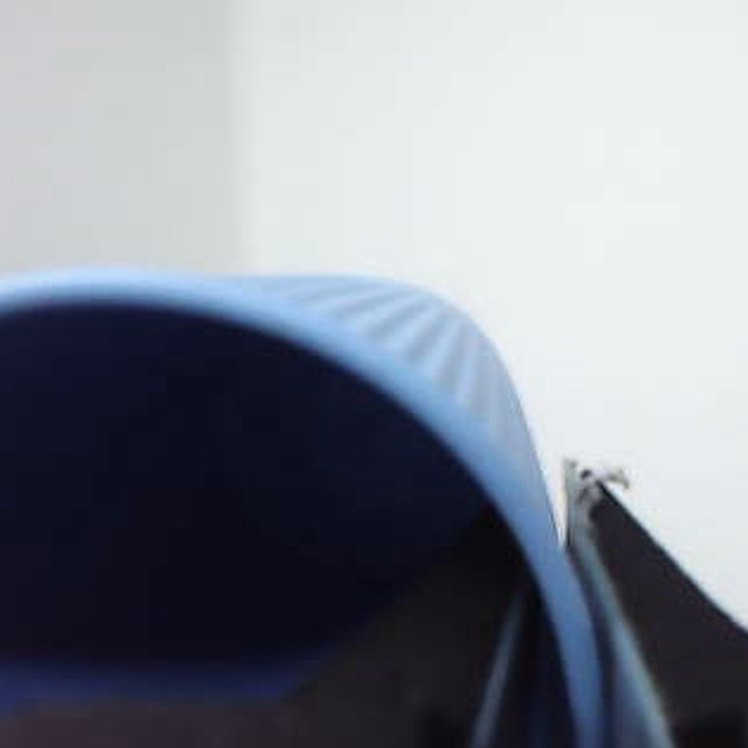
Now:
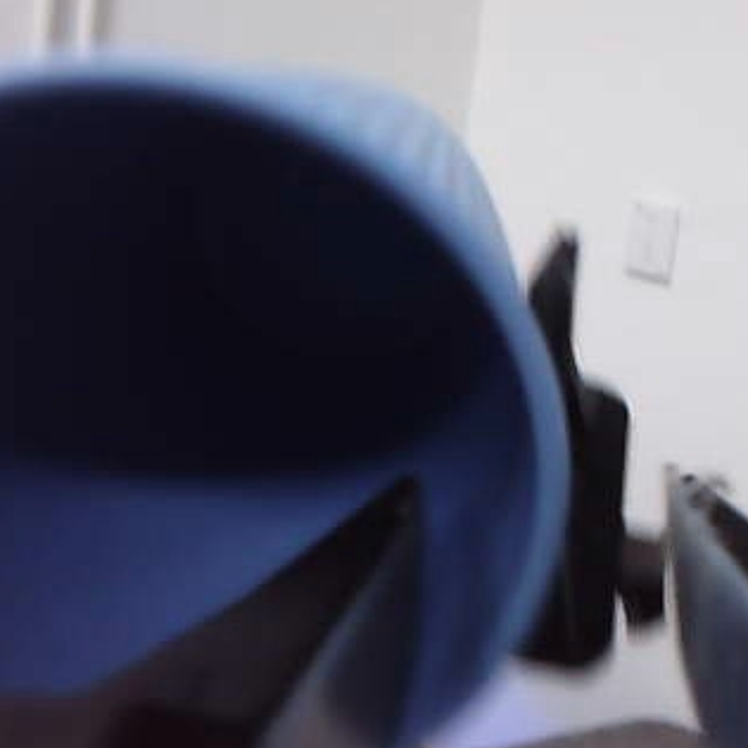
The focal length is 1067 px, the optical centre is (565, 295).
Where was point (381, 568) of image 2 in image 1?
on the gripper
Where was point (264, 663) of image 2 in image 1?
on the gripper
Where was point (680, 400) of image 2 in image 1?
hidden
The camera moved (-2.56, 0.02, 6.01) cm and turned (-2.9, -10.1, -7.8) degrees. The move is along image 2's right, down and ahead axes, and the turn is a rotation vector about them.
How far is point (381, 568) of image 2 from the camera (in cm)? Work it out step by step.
Match in image 1: it moves with the camera, so can't triangulate
Estimated depth ≈ 10.3 cm
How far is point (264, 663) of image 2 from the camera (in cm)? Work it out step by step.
Match in image 1: it moves with the camera, so can't triangulate
Estimated depth ≈ 8.5 cm
